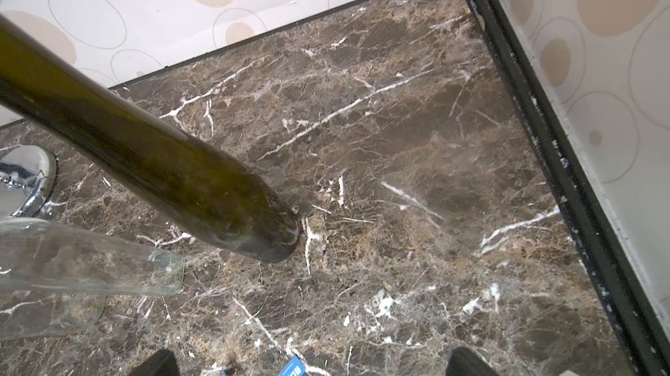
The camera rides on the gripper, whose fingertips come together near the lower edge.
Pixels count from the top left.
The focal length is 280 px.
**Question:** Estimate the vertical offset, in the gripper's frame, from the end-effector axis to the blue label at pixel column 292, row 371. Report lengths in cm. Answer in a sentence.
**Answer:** It's 22 centimeters down.

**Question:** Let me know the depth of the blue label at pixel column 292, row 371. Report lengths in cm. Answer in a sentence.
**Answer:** It's 32 centimeters away.

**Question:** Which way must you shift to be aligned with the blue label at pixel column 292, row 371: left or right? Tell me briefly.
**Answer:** Hmm, left.

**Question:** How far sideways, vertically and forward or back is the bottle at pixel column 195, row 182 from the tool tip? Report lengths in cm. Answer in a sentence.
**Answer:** I'd say 8 centimeters left, 2 centimeters up and 11 centimeters forward.

